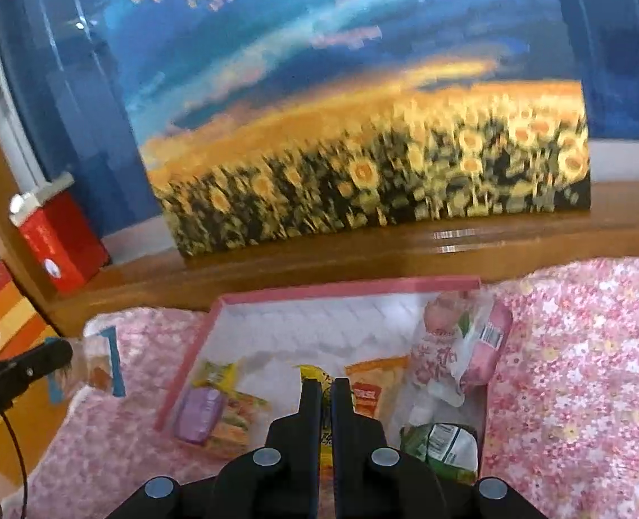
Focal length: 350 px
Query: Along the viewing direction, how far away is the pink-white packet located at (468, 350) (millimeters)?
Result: About 195 mm from the camera.
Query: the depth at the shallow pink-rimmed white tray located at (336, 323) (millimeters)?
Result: The camera is 327 mm from the shallow pink-rimmed white tray located at (336, 323).
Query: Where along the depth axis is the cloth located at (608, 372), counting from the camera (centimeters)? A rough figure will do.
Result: Approximately 19 cm.
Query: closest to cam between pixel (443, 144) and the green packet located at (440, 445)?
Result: That would be the green packet located at (440, 445).
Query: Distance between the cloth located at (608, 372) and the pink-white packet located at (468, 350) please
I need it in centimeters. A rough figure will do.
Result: Straight line: 14 cm.
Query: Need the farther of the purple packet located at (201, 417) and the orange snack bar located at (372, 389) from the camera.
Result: Looks like the purple packet.
